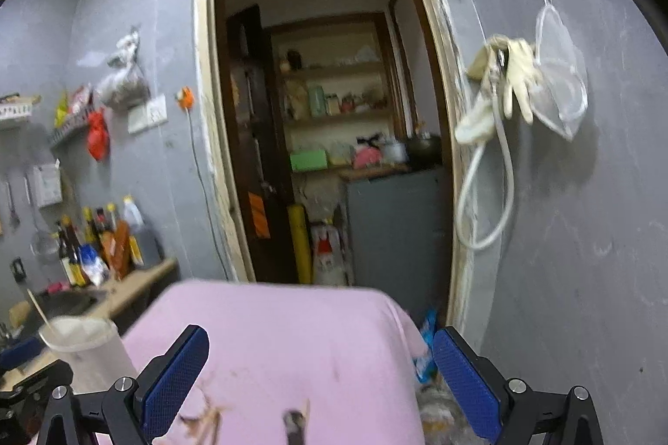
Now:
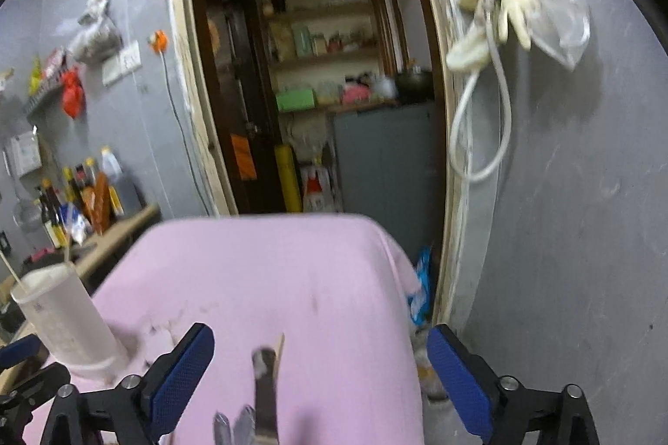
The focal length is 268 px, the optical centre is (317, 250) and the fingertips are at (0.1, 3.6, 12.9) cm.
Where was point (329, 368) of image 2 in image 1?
[350, 428]
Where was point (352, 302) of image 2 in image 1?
[368, 372]
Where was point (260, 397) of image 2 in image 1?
out of view
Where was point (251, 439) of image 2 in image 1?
out of view
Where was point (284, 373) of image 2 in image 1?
[311, 433]
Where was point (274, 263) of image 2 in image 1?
[298, 335]
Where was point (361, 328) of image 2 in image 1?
[376, 394]
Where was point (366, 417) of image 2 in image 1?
out of view
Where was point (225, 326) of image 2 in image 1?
[256, 389]
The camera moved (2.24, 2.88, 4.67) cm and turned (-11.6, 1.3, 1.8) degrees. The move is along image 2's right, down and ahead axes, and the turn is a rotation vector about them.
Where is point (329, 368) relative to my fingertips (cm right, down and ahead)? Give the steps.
Match in image 1: (350, 428)
Lens distortion: too large to triangulate
Depth by eye ~ 21.0 cm
Right of the camera ~ 1.1 cm
Down from the camera ~ 10.0 cm
Offset = (right, down, depth) - fingertips = (1.1, 10.0, 21.0) - (0.1, 3.6, 12.9) = (1.0, 6.4, 8.1) cm
Between the fingers? no
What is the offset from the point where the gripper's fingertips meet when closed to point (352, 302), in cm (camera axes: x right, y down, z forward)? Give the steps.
Match in image 1: (368, 372)
Lens distortion: small
With the camera's turn undone = (368, 372) rotated by (11.6, -1.3, -1.8) degrees = (361, 310)
Parallax in x = 361 - 352 = 9 px, too small to triangulate
Depth by eye ~ 27.6 cm
Right of the camera ~ 3.7 cm
Down from the camera ~ 5.5 cm
Offset = (right, down, depth) - fingertips = (3.7, 5.5, 27.6) - (0.1, 3.6, 12.9) = (3.6, 1.9, 14.7) cm
Between the fingers? no
